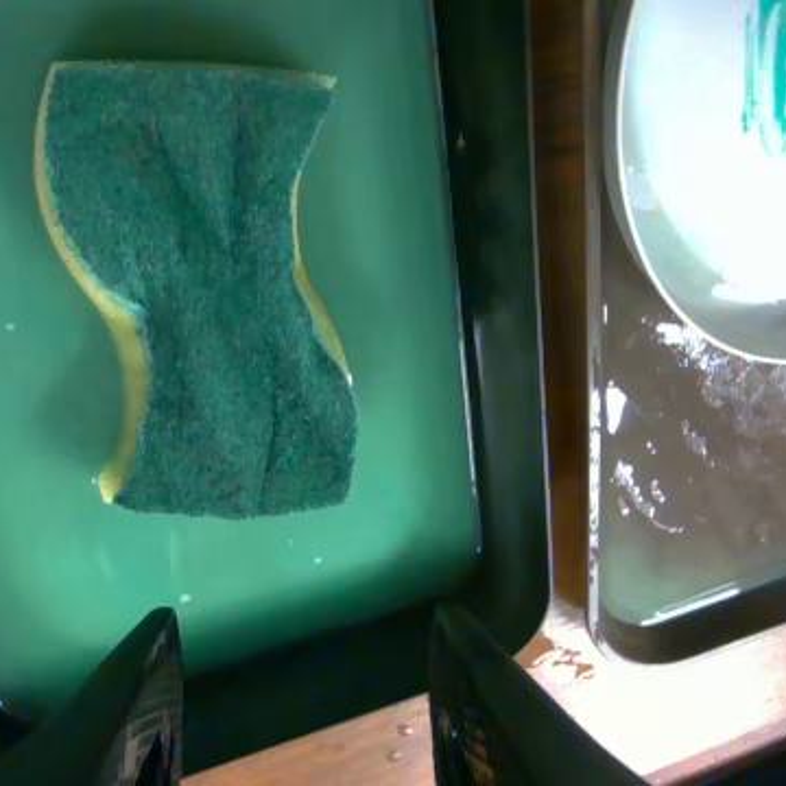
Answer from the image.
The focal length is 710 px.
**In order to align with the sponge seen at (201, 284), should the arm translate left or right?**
left

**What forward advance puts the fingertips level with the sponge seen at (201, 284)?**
10.1 cm

